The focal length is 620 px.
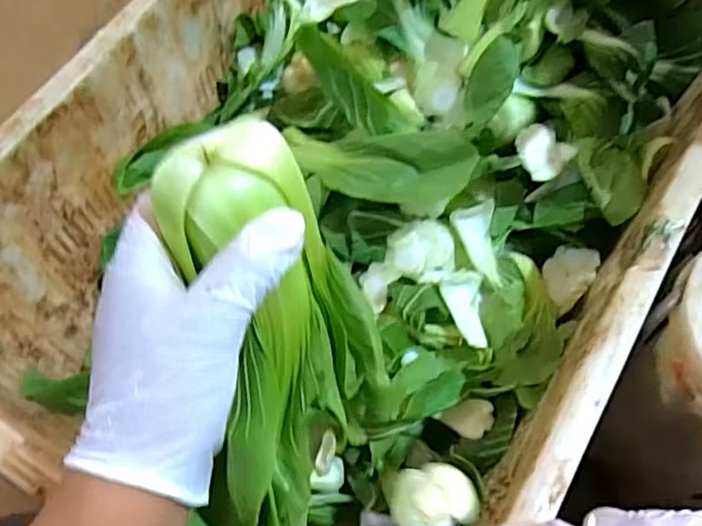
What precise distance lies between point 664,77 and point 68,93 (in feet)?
1.733

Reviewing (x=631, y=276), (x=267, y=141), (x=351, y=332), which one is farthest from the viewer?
(x=631, y=276)

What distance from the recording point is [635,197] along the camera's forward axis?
0.510m

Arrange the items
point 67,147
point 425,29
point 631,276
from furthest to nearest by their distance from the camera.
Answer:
point 425,29 → point 67,147 → point 631,276

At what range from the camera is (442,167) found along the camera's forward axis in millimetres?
517

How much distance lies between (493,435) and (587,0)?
15.21 inches

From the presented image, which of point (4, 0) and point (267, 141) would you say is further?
point (4, 0)

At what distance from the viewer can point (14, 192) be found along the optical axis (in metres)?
0.480

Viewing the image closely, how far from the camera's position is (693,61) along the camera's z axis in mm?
583

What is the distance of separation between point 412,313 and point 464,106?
18.3cm

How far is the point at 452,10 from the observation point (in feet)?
1.815

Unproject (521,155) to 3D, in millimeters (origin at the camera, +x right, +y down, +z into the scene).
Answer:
(142, -89, 526)

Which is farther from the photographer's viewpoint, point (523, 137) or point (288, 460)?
point (523, 137)

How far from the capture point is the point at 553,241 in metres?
0.568

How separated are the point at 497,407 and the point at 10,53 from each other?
915 millimetres

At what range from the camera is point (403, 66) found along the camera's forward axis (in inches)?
22.89

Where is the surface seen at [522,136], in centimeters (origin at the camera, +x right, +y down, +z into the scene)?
(14.3, -10.5, 52.8)

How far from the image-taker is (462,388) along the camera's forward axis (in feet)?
1.696

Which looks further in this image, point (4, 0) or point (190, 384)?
point (4, 0)

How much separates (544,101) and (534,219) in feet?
0.339

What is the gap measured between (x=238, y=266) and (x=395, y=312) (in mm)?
324

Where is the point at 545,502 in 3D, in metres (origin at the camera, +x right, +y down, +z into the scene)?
(0.110, 0.136, 0.347)

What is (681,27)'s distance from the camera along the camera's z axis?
1.934 feet
